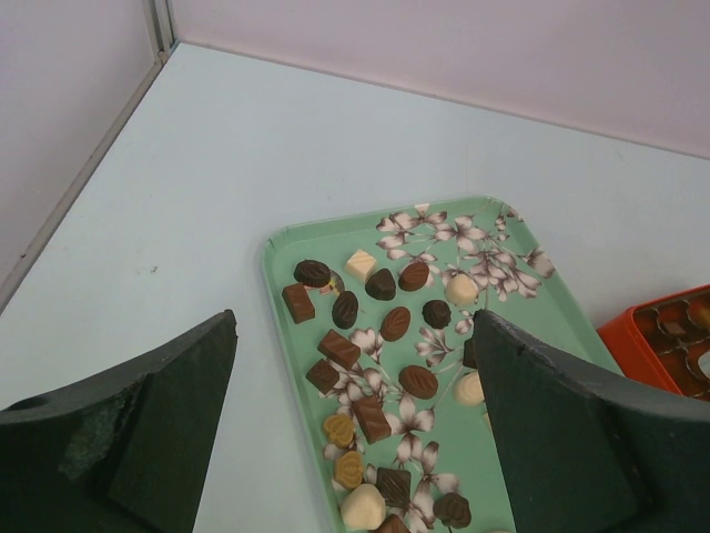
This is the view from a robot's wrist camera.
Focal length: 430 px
With pixel x increasing to the right, is the green flowered tray at x=477, y=238's x-coordinate minus the image centre's x positive or negative?
Positive.
What sign is the green flowered tray at x=477, y=238's horizontal offset from centre if rightward counts as positive, positive or negative?
Positive.
